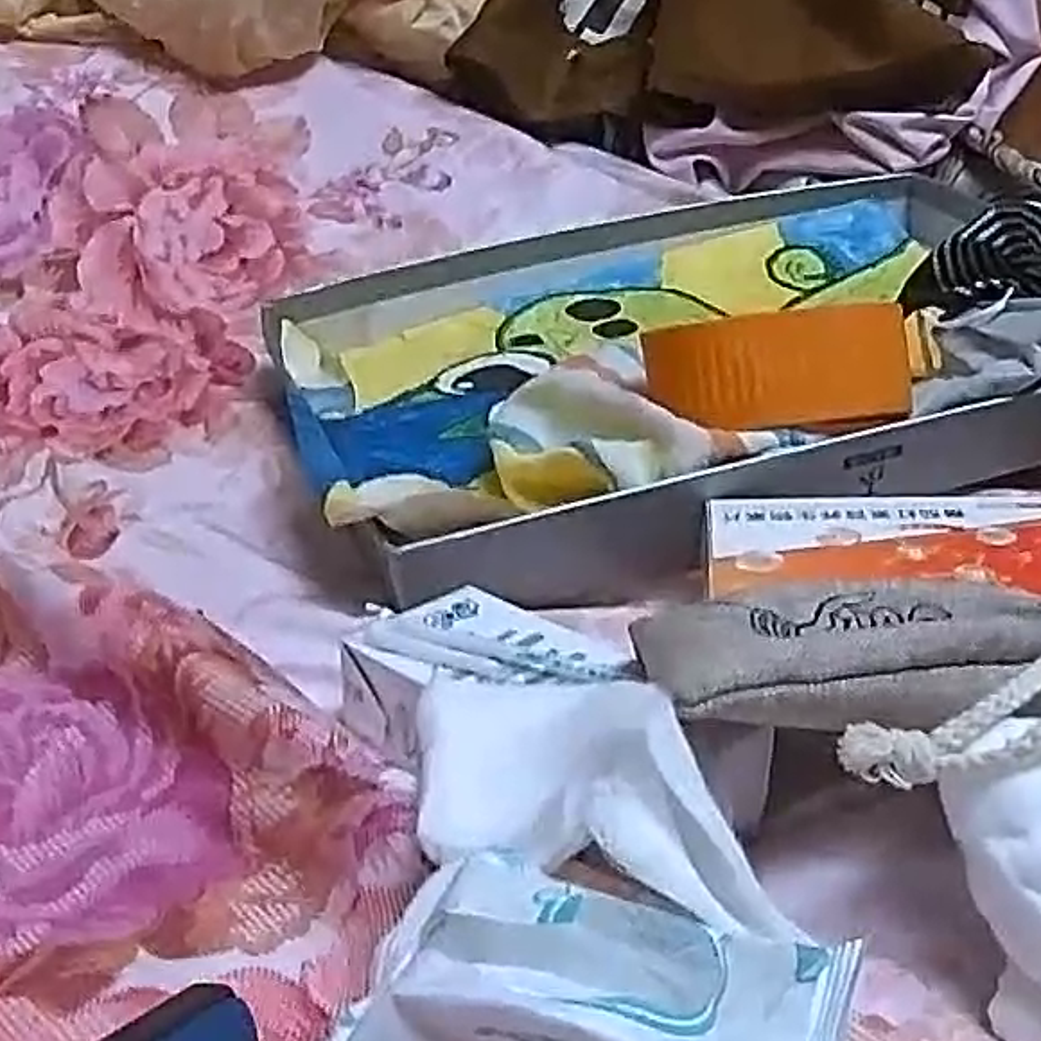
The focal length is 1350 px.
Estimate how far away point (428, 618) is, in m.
0.381
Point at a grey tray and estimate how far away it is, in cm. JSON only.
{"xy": [641, 533], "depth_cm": 43.1}
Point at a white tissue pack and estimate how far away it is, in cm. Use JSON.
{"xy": [605, 1036], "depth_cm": 19.7}
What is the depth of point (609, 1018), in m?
0.199
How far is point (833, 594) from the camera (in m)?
0.347
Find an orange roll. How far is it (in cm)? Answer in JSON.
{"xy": [776, 367], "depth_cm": 44.5}
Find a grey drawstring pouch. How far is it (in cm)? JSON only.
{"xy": [892, 650], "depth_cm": 31.4}
